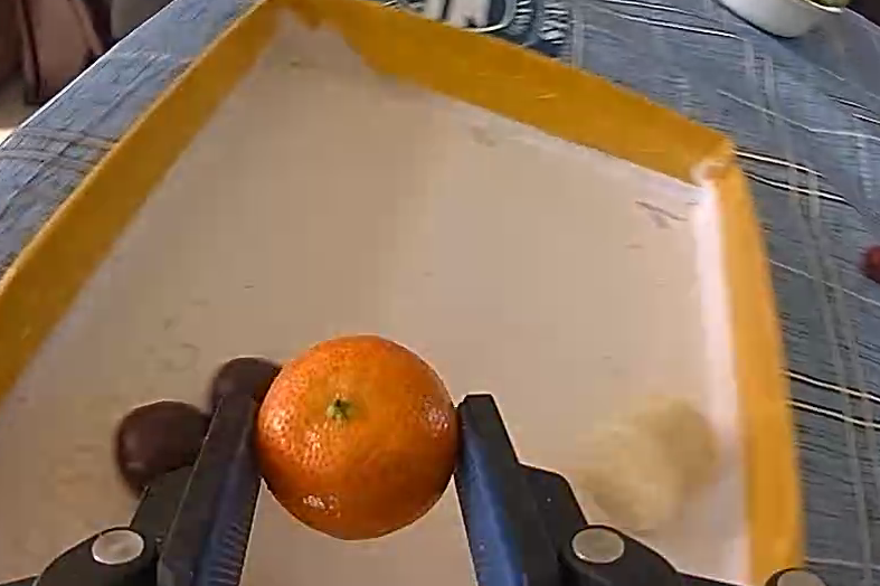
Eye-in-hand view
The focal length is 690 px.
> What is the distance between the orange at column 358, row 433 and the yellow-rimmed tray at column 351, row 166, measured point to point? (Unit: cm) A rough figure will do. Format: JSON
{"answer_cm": 19}
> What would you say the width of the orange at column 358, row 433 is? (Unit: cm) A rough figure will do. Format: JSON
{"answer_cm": 3}
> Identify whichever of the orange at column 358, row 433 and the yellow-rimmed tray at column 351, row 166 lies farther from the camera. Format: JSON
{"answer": "yellow-rimmed tray"}
